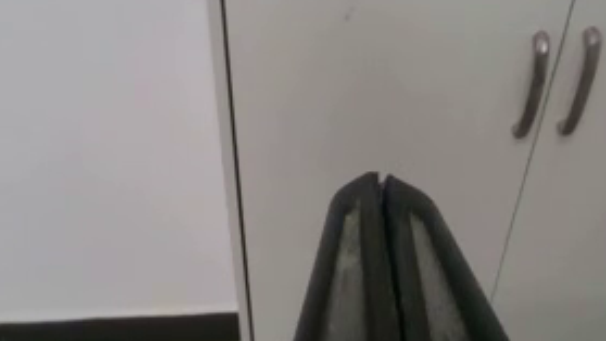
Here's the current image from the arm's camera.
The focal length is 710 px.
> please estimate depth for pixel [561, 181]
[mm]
640mm
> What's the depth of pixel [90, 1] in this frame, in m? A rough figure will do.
0.81m
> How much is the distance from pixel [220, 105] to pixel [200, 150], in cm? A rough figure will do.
43cm
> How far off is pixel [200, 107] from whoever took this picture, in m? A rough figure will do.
0.89m
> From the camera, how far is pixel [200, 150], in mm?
956mm
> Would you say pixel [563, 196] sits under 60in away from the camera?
yes
